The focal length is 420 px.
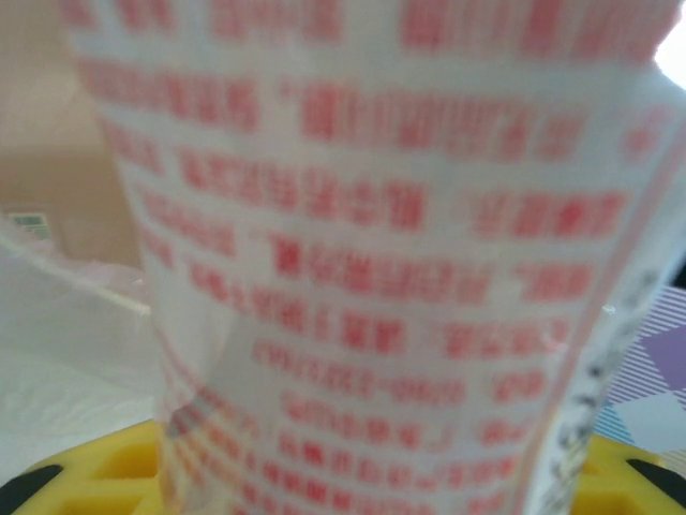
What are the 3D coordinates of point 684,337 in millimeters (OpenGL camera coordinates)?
(494, -112, -592)

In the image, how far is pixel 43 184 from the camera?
338mm

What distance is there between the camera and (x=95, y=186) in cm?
36.2

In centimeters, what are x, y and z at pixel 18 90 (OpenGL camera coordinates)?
(-21.7, 11.4, -28.4)

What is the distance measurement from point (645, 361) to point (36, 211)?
2.596 ft

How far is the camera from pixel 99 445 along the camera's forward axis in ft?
0.224

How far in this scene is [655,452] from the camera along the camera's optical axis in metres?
0.640

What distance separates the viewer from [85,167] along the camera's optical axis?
35.8 cm

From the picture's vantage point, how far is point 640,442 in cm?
65.4

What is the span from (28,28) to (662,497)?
35.5cm

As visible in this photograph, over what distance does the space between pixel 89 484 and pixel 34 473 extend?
10mm

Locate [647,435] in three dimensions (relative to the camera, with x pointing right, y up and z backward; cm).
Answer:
(48.2, -27.3, -64.6)

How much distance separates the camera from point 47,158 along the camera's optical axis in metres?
0.339

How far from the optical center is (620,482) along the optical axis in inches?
2.26

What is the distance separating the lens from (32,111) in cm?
30.2
